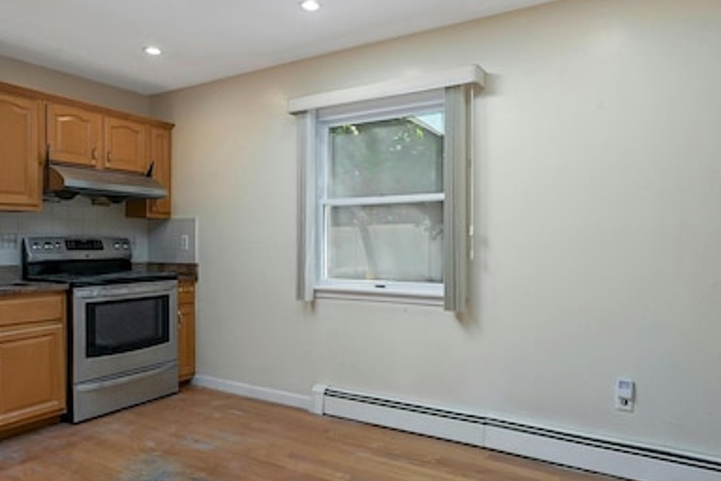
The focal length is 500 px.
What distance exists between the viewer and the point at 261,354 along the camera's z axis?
3.82 meters

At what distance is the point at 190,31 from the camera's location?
10.7 ft

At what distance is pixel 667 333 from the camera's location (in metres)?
2.39

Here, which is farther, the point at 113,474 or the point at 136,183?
the point at 136,183

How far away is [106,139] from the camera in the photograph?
155 inches

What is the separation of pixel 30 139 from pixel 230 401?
222cm

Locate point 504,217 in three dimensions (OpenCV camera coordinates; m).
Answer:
(0.82, -0.12, 2.86)

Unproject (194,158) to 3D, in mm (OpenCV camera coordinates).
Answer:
(-1359, -650, 4309)

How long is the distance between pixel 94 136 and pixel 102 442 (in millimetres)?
2186

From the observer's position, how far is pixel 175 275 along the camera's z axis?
4.03 m

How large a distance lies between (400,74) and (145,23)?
5.07 feet

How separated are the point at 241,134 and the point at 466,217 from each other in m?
2.00

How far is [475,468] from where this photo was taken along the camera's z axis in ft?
8.32

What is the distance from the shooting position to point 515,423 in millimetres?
2727

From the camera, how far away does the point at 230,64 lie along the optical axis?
12.6ft

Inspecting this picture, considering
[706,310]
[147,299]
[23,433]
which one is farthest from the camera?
[147,299]

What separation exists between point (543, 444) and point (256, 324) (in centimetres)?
223

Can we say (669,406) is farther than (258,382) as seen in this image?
No

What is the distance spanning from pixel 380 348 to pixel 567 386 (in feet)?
3.91

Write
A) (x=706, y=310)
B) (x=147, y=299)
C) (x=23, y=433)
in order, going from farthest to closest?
(x=147, y=299) > (x=23, y=433) > (x=706, y=310)

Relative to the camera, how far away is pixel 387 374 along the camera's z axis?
3.24 metres

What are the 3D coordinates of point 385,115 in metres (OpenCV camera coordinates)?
(0.17, -0.80, 3.40)

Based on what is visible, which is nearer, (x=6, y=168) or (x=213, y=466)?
(x=213, y=466)
